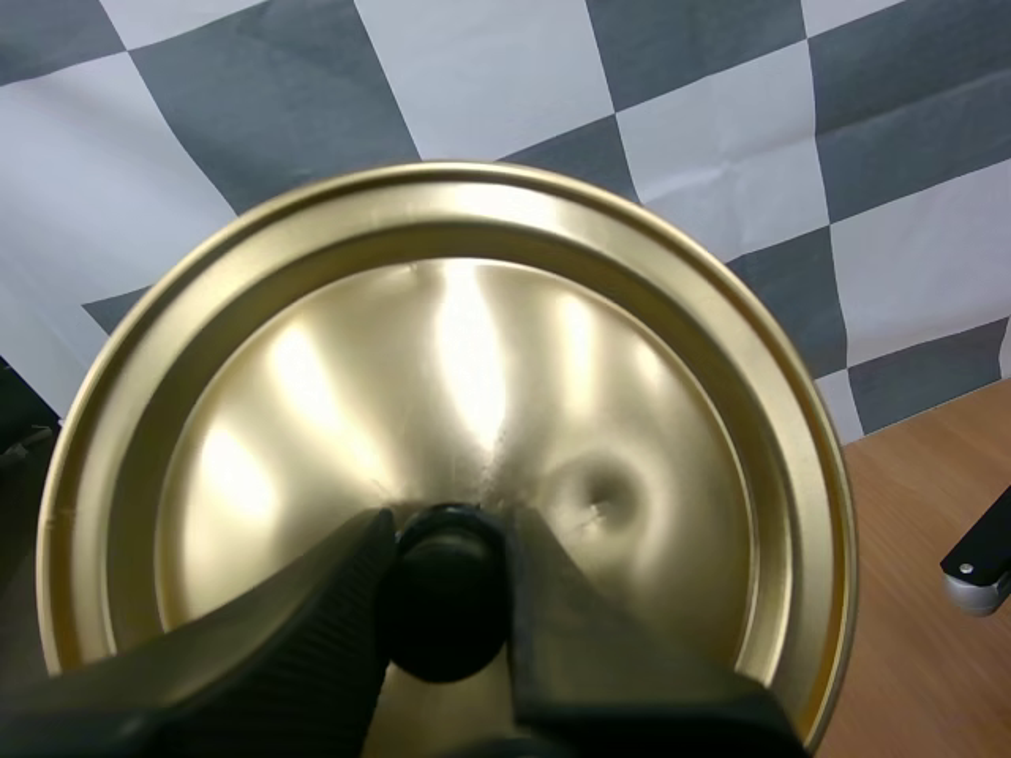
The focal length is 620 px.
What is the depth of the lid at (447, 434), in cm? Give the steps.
Actual size ~ 17.6 cm
Opposite edges: (78, 398), (843, 474)
Apparent size = sqrt((843 - 78)**2 + (474 - 398)**2) = 769 px
Depth = focal length * actual size / apparent size = 620 * 17.6 / 769 = 14.2 cm
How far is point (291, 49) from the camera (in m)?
0.44
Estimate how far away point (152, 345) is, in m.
0.14
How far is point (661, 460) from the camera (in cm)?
14.9
